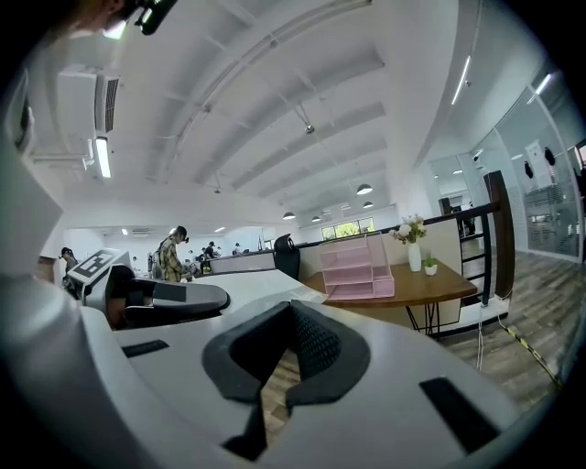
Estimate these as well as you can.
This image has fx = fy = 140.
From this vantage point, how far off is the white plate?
No white plate in view, so I can't say.
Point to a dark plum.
This image doesn't seem to have a dark plum in it.
The surface at column 292, row 183 is how far from the organizer at pixel column 357, row 268?
Roughly 16.1 feet.
